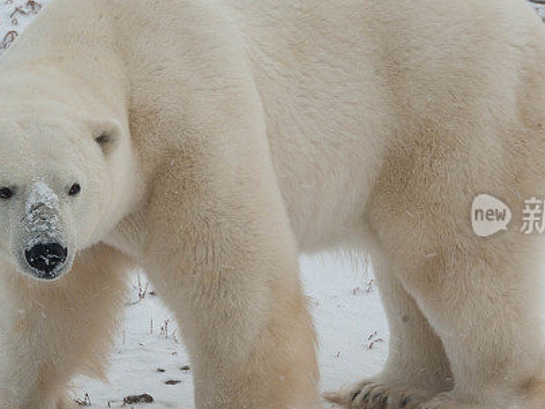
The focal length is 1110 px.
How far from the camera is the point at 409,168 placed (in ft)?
15.5

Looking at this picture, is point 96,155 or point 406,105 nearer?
point 96,155

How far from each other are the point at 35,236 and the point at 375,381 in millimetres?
2563

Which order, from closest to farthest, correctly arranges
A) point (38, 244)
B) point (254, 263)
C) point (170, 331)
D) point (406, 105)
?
1. point (38, 244)
2. point (254, 263)
3. point (406, 105)
4. point (170, 331)

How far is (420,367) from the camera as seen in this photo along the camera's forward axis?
534 cm

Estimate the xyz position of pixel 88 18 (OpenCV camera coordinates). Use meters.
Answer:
(-0.71, -0.72, 4.24)

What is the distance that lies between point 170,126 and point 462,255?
1.46 metres

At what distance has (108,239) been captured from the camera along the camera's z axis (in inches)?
165

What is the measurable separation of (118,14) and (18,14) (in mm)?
7092

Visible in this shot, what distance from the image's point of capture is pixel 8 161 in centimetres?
342

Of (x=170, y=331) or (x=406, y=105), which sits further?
(x=170, y=331)

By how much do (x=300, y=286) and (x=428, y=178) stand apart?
2.75 feet

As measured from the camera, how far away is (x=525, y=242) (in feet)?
15.9

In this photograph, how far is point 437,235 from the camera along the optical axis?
471 cm

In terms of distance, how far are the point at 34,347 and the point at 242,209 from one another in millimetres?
1180

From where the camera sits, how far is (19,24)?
10813 millimetres

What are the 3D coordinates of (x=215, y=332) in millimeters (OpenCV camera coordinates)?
(-210, 470, 4049)

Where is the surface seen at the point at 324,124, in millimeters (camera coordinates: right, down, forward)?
(217, -333, 4652)

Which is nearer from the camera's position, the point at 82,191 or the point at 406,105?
the point at 82,191

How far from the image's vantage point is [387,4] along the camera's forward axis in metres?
4.84

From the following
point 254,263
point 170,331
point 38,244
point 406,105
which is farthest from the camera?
point 170,331

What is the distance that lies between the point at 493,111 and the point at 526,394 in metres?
1.29

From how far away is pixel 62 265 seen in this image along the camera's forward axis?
11.1ft
